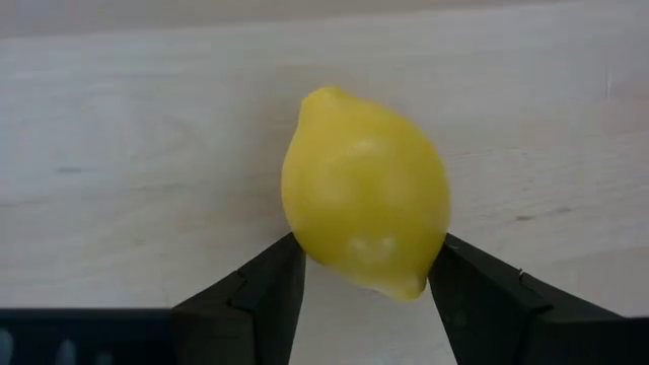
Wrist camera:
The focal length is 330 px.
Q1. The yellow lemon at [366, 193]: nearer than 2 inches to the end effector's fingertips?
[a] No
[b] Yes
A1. [b] Yes

